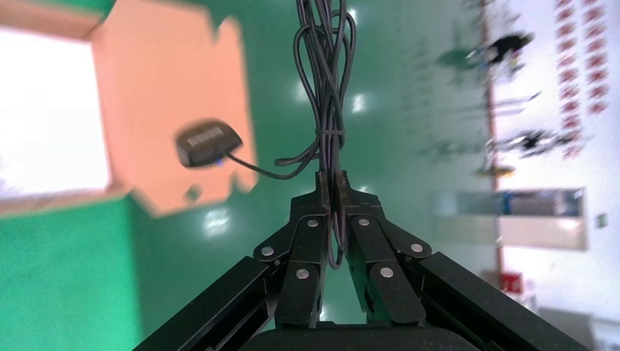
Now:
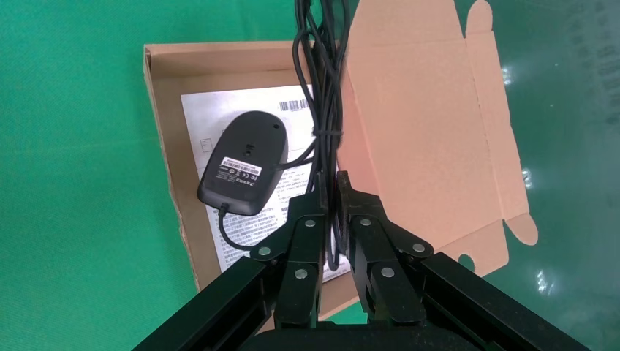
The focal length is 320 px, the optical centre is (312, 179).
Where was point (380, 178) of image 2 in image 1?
[140, 112]
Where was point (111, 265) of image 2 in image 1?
out of view
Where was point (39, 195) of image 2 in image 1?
out of view
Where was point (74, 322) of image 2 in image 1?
out of view
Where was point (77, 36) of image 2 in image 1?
out of view
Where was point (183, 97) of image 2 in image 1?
out of view
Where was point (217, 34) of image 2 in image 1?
out of view
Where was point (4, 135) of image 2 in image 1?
out of view
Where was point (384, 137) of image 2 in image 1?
[147, 84]
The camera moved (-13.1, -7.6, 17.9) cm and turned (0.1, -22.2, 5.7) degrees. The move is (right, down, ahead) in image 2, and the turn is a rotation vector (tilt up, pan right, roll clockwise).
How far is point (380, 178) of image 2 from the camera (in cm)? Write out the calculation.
In image 1: (140, 112)
Lens distortion: small
Without the rotation = (140, 112) rotated by (-0.1, 22.2, -5.7) degrees = (273, 130)
Shift in x = 273 − 380 = -107 px
Pixels from centre = 273 − 312 = -39 px
Depth = (focal length × move right − pixels from centre × move ahead) ÷ shift = (320 × (-13.1) − (-39) × 17.9) ÷ (-107) = (-4192 − (-698.1)) ÷ (-107) = -3493.9 ÷ (-107) = 32.7 cm
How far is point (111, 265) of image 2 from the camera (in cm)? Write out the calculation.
In image 1: out of view, so can't triangulate
Depth ≈ 24.7 cm
